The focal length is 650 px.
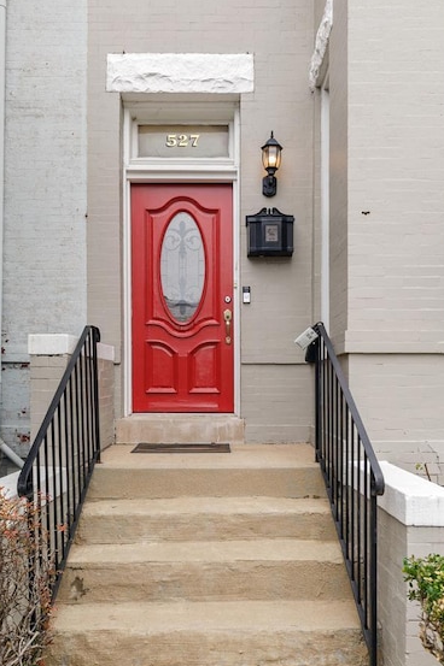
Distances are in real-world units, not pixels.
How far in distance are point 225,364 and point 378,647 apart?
2964 mm

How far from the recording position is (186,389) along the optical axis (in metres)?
5.59

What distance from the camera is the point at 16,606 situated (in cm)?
252

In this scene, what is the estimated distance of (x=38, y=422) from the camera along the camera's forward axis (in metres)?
4.01

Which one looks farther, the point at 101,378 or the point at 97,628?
the point at 101,378

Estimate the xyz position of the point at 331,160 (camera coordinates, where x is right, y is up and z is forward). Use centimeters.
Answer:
(78, 122, 468)

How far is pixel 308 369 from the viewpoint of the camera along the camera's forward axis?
212 inches

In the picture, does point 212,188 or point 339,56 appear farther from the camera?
point 212,188

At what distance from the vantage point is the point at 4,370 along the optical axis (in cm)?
541

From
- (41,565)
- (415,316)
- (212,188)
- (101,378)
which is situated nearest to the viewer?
(41,565)

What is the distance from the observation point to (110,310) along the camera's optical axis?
5451 millimetres

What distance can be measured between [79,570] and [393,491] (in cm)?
170

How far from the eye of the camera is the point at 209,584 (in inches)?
131

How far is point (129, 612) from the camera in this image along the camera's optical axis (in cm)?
322

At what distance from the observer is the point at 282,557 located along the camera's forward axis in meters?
3.39

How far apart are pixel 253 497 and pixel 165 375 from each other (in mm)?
1909

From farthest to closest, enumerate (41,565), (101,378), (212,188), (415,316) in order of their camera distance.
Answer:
(212,188)
(101,378)
(415,316)
(41,565)

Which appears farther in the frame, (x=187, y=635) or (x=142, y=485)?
(x=142, y=485)

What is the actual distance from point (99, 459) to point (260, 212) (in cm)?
243

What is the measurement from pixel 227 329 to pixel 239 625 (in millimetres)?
2916

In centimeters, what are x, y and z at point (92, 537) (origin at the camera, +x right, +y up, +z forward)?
(-74, -118, 362)

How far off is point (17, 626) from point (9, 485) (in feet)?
3.25

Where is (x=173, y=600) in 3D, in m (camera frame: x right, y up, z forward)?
(-0.26, -1.41, 3.31)
